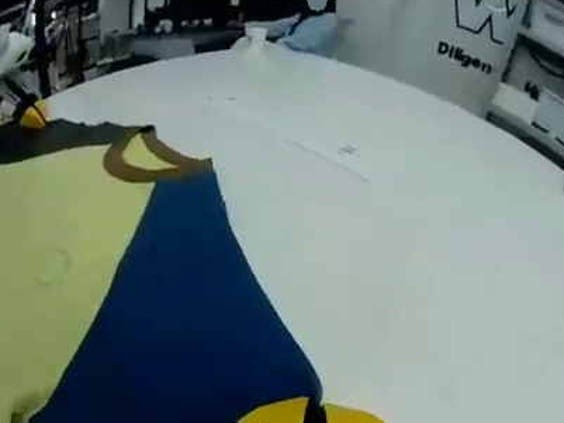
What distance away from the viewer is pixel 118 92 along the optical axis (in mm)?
476

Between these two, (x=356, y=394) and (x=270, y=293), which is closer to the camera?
(x=356, y=394)

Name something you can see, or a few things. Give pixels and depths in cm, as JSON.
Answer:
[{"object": "collar", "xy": [155, 160], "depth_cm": 25.3}, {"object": "blue panel", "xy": [180, 322], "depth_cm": 13.3}]

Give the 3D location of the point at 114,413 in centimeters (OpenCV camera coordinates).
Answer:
(-7.6, 8.2, 9.1)

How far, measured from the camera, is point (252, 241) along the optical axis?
0.187m

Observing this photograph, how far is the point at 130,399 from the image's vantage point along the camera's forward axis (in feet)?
0.322

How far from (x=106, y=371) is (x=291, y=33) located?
2.331 m

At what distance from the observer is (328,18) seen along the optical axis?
70.58 inches

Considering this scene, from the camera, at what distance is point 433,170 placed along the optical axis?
30.4cm

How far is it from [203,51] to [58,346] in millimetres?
2296

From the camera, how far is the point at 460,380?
4.61 inches

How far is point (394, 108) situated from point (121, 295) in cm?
50.4

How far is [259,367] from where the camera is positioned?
120mm

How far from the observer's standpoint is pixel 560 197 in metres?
0.355

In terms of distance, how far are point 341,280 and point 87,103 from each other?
0.534 m

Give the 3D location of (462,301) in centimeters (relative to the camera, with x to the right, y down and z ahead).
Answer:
(11.6, 5.4, 16.1)

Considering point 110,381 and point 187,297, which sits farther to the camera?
point 187,297

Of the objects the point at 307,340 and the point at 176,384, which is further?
the point at 307,340
